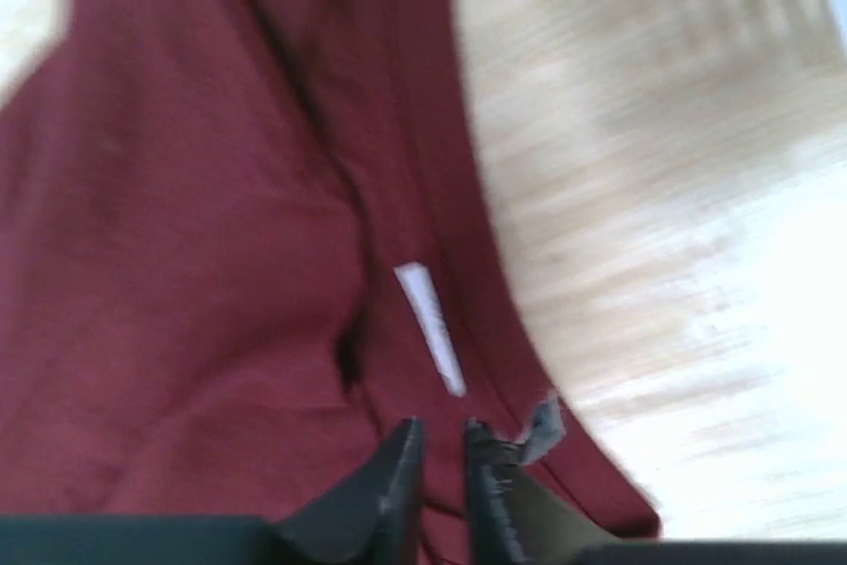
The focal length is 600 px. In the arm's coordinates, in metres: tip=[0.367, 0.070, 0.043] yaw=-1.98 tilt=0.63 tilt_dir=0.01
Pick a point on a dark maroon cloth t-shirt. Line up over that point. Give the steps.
Dark maroon cloth t-shirt: pixel (200, 197)
Where the gripper would land: (467, 403)
Gap right in the image ≈ -0.081 m
Gap up in the image ≈ 0.055 m
Image right, in the arm's axes = (cos(yaw), sin(yaw)) = (cos(-1.98), sin(-1.98)) = (-0.398, -0.917)
Image up, in the arm's axes = (-sin(yaw), cos(yaw)) = (0.917, -0.398)
Move = gap right × image right + gap up × image up = -0.081 × (-0.398, -0.917) + 0.055 × (0.917, -0.398) = (0.083, 0.052) m
New position = tip + move = (0.367, 0.070) + (0.083, 0.052) = (0.450, 0.122) m
Distance to move = √(0.083² + 0.052²) = 0.098 m
Already lined up (within 0.02 m)? 0.098 ≥ 0.02, so no
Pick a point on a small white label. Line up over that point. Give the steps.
Small white label: pixel (414, 275)
Where the gripper would land: (467, 403)
Gap right in the image ≈ -0.016 m
Gap up in the image ≈ 0.036 m
Image right, in the arm's axes = (cos(yaw), sin(yaw)) = (cos(-1.98), sin(-1.98)) = (-0.398, -0.917)
Image up, in the arm's axes = (-sin(yaw), cos(yaw)) = (0.917, -0.398)
Move = gap right × image right + gap up × image up = -0.016 × (-0.398, -0.917) + 0.036 × (0.917, -0.398) = (0.039, 0.000) m
New position = tip + move = (0.367, 0.070) + (0.039, 0.000) = (0.406, 0.070) m
Distance to move = √(0.039² + 0.000²) = 0.039 m
Already lined up (within 0.02 m)? 0.039 ≥ 0.02, so no
